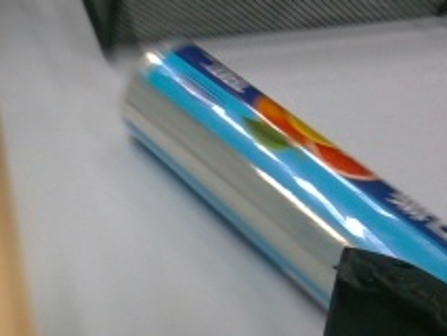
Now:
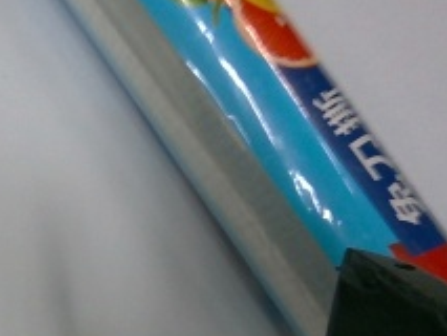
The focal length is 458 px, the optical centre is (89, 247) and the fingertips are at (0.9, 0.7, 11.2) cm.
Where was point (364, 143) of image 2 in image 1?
[440, 225]
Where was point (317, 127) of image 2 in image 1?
[391, 213]
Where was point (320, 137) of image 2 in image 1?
[397, 221]
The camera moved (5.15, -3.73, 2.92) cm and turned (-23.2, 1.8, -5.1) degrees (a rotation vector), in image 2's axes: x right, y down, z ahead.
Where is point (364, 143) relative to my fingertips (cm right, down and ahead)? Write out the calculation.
In image 1: (440, 225)
Lens distortion: small
Corrected for the turn = (440, 225) rotated by (23.2, -1.8, 5.1) degrees = (458, 63)
Disparity in x = 458 - 364 = 94 px
Pixels from centre = 458 - 89 = 369 px
Depth = (focal length × move right - pixels from centre × move ahead) / disparity = (458 × 5.15 - 369 × 2.92) / 94 = (2358.7 - 1077.48) / 94 = 1281.22 / 94 = 13.6 cm
Right of the camera = (x - centre x) × depth / focal length = (364 - 89) × 13.6 / 458 = 8.2 cm
Down from the camera = (y - centre y) × depth / focal length = (143 - 247) × 13.6 / 458 = -3.1 cm
Offset = (right, down, depth) - fingertips = (8.2, -3.1, 13.6) - (0.9, 0.7, 11.2) = (7.3, -3.8, 2.4) cm
Between the fingers? no
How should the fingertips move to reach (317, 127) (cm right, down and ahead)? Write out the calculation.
In image 1: (391, 213)
Lens distortion: small
Corrected for the turn = (391, 213) rotated by (23.2, -1.8, 5.1) degrees = (412, 43)
Disparity in x = 412 - 317 = 95 px
Pixels from centre = 412 - 89 = 323 px
Depth = (focal length × move right - pixels from centre × move ahead) / disparity = (458 × 5.15 - 323 × 2.92) / 95 = (2358.7 - 943.16) / 95 = 1415.54 / 95 = 14.9 cm
Right of the camera = (x - centre x) × depth / focal length = (317 - 89) × 14.9 / 458 = 7.4 cm
Down from the camera = (y - centre y) × depth / focal length = (127 - 247) × 14.9 / 458 = -3.9 cm
Offset = (right, down, depth) - fingertips = (7.4, -3.9, 14.9) - (0.9, 0.7, 11.2) = (6.5, -4.6, 3.7) cm
Between the fingers? no
